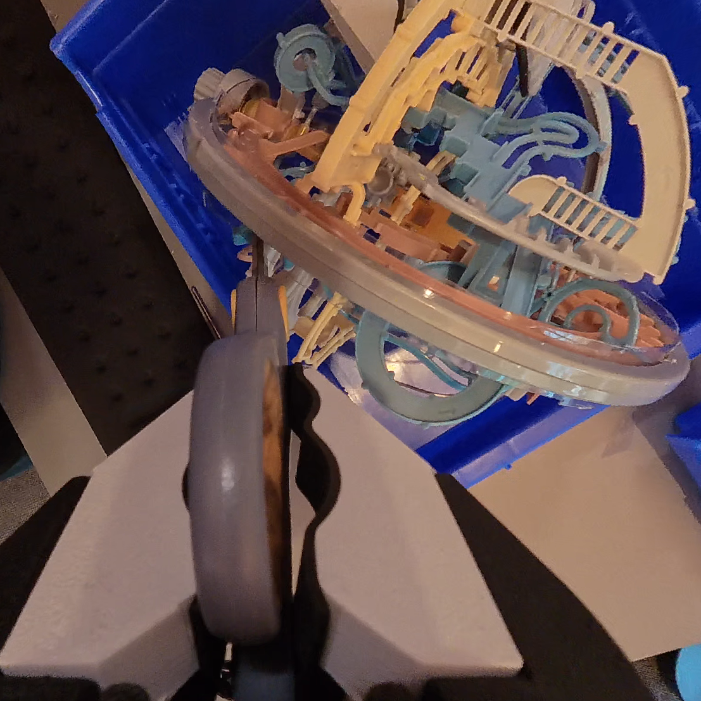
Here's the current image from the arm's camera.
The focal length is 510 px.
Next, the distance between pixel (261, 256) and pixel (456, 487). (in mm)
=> 104 mm
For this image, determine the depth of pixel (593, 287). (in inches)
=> 7.4 in
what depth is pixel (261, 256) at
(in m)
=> 0.168 m
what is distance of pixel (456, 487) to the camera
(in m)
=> 0.093 m
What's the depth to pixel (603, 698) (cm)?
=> 6.1 cm
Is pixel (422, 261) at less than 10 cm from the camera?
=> no
